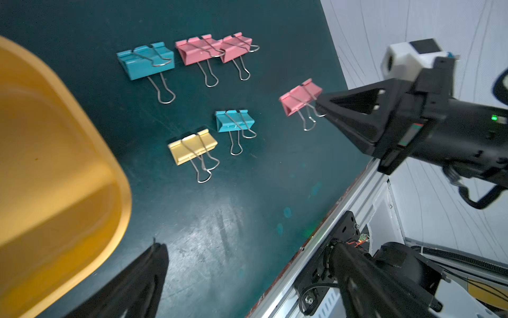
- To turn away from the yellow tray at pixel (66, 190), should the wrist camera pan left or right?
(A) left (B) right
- B
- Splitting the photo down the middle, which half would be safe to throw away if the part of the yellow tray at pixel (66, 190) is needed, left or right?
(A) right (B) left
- A
